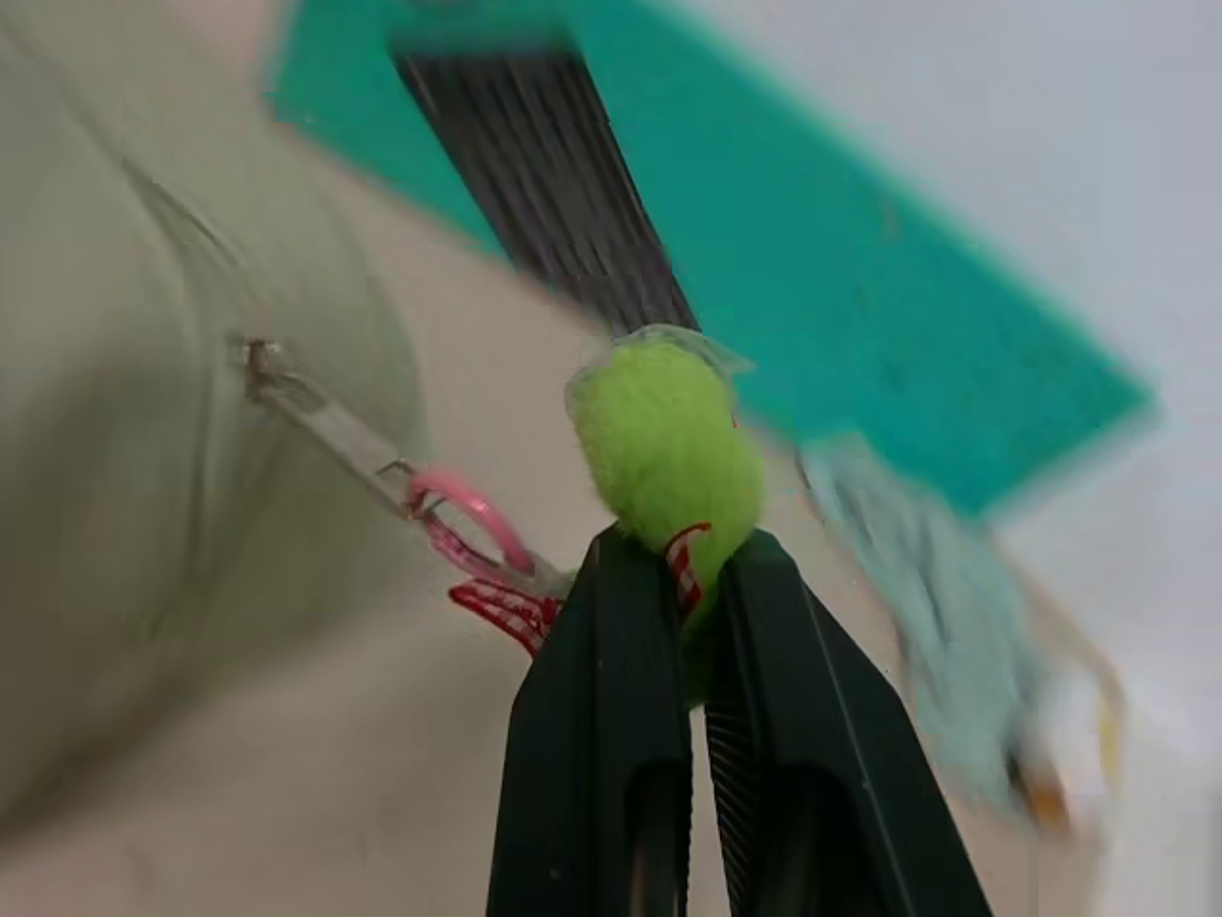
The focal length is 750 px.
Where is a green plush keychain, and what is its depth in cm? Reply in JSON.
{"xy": [676, 469], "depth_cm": 7.9}
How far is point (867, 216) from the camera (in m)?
0.362
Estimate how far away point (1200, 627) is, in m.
0.497
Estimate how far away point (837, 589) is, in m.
0.424
